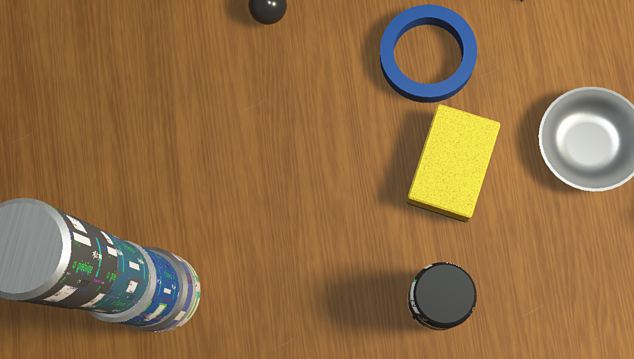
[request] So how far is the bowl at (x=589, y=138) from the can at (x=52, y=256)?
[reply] 0.630 metres.
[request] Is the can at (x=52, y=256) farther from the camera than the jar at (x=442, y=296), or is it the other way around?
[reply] The jar.
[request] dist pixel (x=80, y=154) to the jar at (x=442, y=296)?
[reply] 0.438 metres.
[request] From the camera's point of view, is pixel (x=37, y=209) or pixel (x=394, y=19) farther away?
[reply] Pixel (x=394, y=19).
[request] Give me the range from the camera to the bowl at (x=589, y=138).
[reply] 1.017 metres.
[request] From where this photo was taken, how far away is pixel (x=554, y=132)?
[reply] 1.016 metres.
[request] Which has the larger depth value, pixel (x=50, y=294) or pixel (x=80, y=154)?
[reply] Pixel (x=80, y=154).
